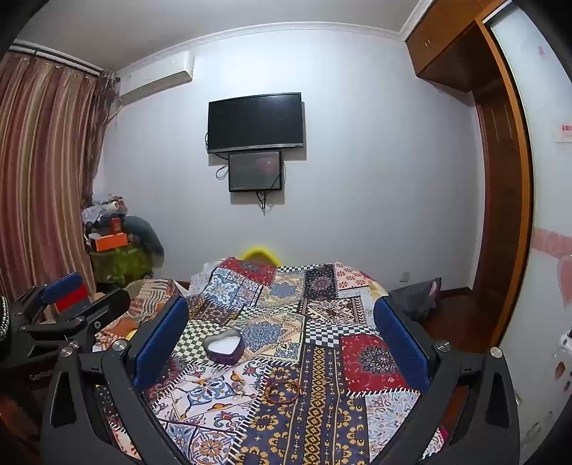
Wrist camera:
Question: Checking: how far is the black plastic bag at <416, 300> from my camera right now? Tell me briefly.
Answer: Around 1.383m.

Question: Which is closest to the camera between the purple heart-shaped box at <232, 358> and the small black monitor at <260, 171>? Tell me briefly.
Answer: The closer one is the purple heart-shaped box.

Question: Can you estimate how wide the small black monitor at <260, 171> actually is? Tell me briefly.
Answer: Roughly 0.396m.

